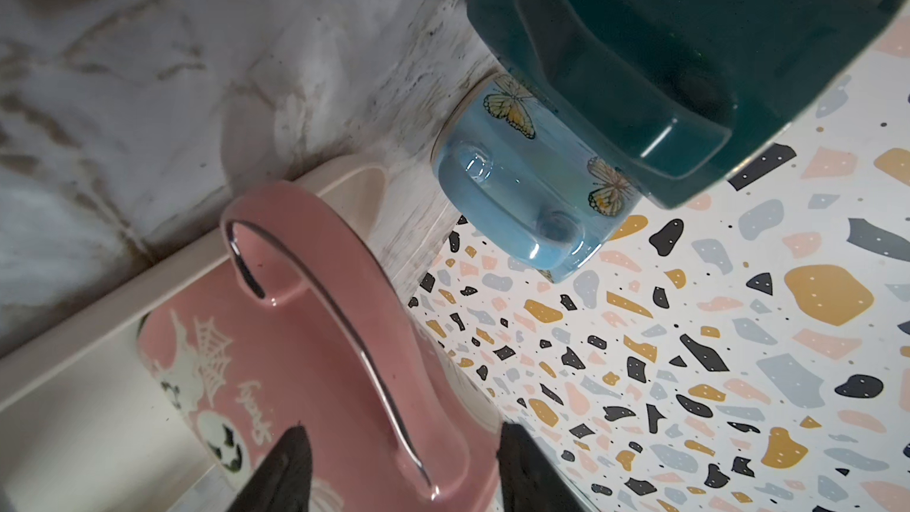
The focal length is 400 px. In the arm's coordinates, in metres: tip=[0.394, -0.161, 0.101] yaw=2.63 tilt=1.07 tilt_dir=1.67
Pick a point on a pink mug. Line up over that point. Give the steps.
Pink mug: at (288, 341)
Spot straight below the gripper: (171, 192)
Offset right in the image ~ -0.007 m (measured in the arm's xy plane; from this camera angle, the point appears right of the landing spot)
Offset up in the image ~ -0.026 m
Image right, in the arm's axes = (cos(yaw), sin(yaw)) = (cos(2.63), sin(2.63)) = (-0.872, 0.490)
Image up, in the arm's axes = (-sin(yaw), cos(yaw)) = (-0.490, -0.872)
Move = offset right * image right + offset up * image up = -0.007 * (-0.872, 0.490) + (-0.026) * (-0.490, -0.872) = (0.019, 0.019) m
Goal = tip + move = (0.394, -0.161) + (0.019, 0.019) = (0.413, -0.142) m
Distance to move = sqrt(0.019**2 + 0.019**2) = 0.027 m
Lined up before the move (within 0.02 m)? 0.027 >= 0.02, so no
